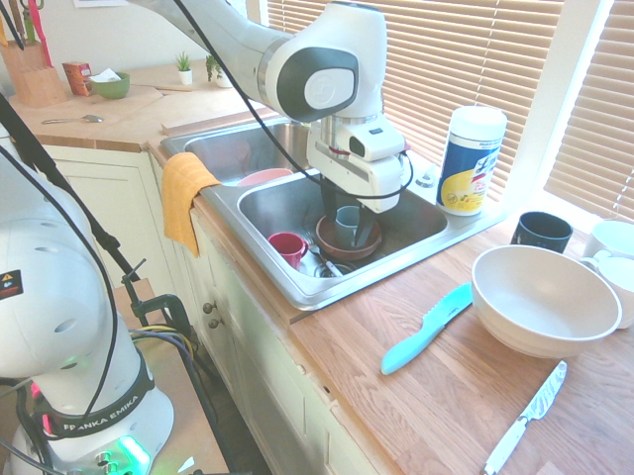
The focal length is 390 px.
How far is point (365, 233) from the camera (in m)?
0.632
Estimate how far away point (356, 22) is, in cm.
45.3
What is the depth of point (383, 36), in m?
0.479
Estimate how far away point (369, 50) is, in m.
0.474
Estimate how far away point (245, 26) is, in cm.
48.9
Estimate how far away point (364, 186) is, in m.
0.565
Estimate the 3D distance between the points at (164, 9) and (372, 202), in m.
0.338
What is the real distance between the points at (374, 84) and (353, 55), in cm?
6.0
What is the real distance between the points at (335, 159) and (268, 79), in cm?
18.6
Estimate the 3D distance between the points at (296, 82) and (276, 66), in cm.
3.1
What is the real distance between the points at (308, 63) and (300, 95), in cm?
3.4
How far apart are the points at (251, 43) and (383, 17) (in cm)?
16.5
